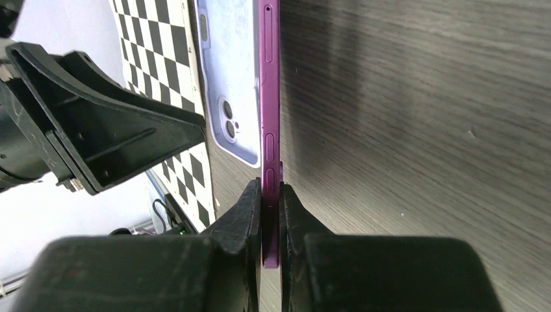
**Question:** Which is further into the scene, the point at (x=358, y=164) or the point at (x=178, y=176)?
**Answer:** Of the point at (x=358, y=164) and the point at (x=178, y=176), the camera is farther from the point at (x=178, y=176).

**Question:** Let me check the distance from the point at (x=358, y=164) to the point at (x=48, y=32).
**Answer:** The point at (x=48, y=32) lies at a distance from the point at (x=358, y=164) of about 572 mm.

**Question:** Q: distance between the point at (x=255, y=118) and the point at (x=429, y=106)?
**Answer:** Taking depth into account, the point at (x=255, y=118) and the point at (x=429, y=106) are 124 mm apart.

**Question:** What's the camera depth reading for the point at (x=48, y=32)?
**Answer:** From the lens, the point at (x=48, y=32) is about 466 mm away.

